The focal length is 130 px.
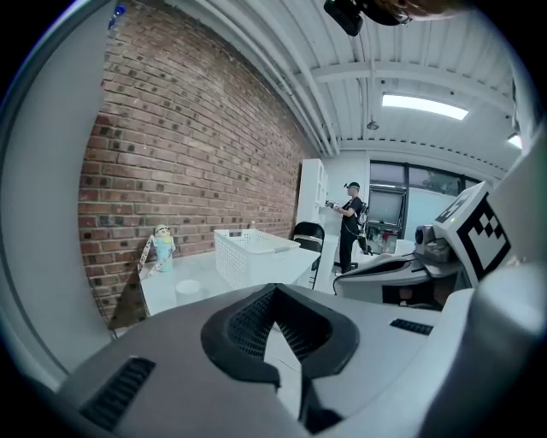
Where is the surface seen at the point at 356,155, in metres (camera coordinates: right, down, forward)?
(1.912, -1.517, 2.449)

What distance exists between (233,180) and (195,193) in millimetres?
326

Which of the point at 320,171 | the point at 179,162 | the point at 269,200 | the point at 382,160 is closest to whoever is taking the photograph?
the point at 179,162

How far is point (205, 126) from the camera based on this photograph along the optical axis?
2.205ft

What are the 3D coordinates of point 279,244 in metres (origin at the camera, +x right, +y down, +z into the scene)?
(0.031, 0.108, 0.618)

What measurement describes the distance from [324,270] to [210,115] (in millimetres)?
2121

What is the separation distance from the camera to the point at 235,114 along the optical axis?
825 millimetres

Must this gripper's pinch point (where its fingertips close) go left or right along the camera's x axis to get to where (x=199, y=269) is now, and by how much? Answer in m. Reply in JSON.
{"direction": "left", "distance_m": 0.383}

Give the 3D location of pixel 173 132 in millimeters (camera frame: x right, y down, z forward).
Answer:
(-550, -498, 525)

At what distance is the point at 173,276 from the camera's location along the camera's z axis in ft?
1.560

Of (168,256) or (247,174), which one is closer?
(168,256)

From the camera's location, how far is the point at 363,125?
1.787 metres

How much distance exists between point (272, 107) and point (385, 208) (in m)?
3.059

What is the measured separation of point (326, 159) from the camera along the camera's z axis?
9.066 feet

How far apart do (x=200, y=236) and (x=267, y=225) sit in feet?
2.506

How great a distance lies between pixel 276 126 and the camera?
128.0cm

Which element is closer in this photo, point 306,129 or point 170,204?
point 170,204

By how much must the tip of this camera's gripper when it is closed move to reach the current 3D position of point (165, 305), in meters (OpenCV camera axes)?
(-0.361, 0.223, 0.198)

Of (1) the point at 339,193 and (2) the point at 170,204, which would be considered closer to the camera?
(2) the point at 170,204

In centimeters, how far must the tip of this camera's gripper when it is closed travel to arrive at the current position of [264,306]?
2.9

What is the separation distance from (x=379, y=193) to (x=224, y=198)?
325.5cm

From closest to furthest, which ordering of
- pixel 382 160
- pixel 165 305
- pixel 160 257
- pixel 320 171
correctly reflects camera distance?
1. pixel 165 305
2. pixel 160 257
3. pixel 320 171
4. pixel 382 160

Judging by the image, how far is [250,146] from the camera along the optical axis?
40.62 inches

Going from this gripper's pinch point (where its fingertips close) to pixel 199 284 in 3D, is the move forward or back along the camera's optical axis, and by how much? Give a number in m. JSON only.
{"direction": "forward", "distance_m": 0.243}

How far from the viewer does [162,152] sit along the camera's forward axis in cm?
51.5

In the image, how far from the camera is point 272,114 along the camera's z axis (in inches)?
46.52

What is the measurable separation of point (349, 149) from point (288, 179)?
202.8 centimetres
